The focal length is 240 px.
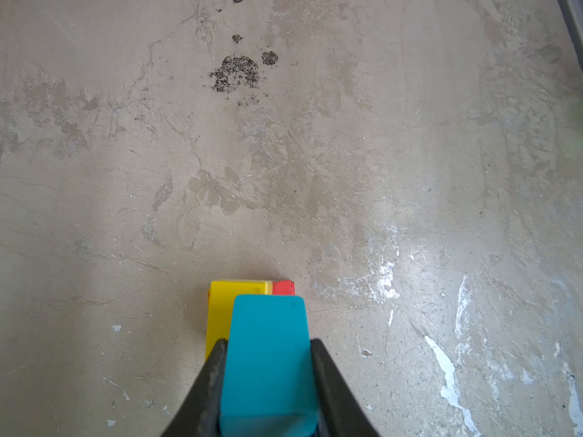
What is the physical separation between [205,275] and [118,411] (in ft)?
0.420

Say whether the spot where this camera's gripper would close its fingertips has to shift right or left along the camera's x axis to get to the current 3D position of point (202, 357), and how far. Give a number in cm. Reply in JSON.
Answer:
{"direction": "left", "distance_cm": 6.9}

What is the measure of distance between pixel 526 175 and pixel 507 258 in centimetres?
8.1

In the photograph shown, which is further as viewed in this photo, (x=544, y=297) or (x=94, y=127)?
(x=94, y=127)

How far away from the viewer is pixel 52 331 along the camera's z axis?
0.693 feet

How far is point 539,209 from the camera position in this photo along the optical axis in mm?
252

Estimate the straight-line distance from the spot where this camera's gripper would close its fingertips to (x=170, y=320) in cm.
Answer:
16.4

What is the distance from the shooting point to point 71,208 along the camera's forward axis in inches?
9.31

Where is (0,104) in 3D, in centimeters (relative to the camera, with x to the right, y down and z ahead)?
(-35.0, -12.8, 26.1)

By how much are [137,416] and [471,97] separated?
43.1cm

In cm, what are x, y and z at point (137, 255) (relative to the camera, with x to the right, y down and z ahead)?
(-15.2, 3.4, 22.9)

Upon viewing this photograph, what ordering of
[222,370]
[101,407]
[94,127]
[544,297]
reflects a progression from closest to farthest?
[222,370], [101,407], [544,297], [94,127]

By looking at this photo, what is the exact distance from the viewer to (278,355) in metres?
0.085

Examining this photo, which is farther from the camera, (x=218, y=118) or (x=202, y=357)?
(x=218, y=118)

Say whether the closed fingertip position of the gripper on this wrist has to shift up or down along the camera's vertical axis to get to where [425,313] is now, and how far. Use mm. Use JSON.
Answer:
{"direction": "down", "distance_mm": 28}

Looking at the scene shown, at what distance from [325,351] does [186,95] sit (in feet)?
0.928

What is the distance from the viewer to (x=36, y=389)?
20.1cm

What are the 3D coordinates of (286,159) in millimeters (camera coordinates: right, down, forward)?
(-7, -57, 254)

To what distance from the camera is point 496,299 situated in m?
0.233

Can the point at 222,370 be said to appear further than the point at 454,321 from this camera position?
No

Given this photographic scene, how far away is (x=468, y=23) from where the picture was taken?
29.8 centimetres

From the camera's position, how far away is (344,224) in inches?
9.53

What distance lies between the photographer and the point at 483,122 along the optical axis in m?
0.271

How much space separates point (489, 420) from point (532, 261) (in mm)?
131

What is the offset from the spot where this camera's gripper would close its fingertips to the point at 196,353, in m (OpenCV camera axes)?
(-0.076, 0.062, 0.118)

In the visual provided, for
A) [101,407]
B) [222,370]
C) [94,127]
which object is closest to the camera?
[222,370]

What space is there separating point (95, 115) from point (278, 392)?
329 millimetres
